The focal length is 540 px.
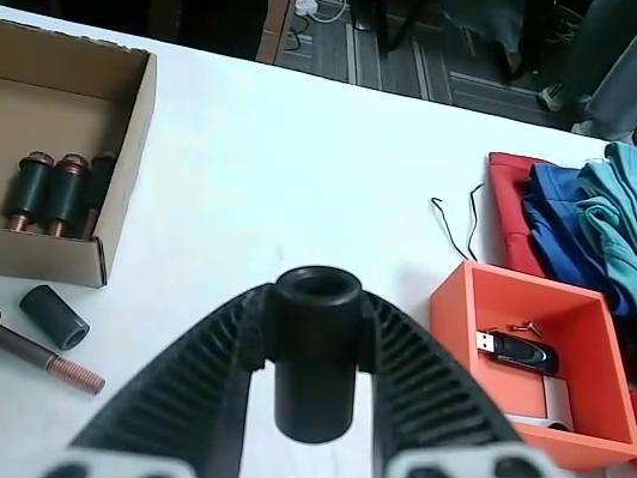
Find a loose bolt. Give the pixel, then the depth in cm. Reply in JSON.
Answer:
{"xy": [30, 350], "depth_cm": 28.0}

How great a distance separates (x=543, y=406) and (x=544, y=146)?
24.8 centimetres

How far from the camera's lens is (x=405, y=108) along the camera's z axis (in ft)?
1.534

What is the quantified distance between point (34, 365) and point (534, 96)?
164.6 cm

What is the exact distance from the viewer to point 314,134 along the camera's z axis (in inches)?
16.73

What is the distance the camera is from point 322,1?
163.9cm

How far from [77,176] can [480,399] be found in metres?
0.303

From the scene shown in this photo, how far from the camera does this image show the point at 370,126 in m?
0.446

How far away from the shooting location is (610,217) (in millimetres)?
369

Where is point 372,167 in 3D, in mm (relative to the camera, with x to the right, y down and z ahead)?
(43, -57, 422)

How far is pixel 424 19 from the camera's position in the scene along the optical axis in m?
1.715

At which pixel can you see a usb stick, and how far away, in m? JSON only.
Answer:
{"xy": [515, 350], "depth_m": 0.347}

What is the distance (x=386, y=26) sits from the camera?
161.0 centimetres

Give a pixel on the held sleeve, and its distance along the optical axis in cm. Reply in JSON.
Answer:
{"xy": [315, 358], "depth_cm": 13.1}

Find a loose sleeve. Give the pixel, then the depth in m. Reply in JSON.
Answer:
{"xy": [56, 318], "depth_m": 0.288}

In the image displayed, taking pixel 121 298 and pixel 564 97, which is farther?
pixel 564 97

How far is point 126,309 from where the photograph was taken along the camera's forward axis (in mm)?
314

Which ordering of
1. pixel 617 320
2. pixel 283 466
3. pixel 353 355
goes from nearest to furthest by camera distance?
1. pixel 353 355
2. pixel 283 466
3. pixel 617 320

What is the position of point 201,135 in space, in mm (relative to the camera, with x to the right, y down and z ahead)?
(-86, -76, 397)

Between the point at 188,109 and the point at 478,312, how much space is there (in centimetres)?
25.6

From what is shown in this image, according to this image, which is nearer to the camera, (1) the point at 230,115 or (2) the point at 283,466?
(2) the point at 283,466
